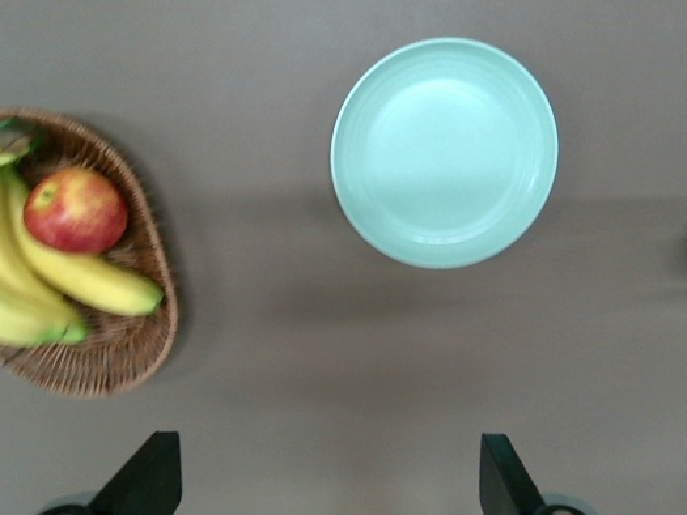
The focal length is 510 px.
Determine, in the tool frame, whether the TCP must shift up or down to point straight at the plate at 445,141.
Up.
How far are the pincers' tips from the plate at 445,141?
344 mm.
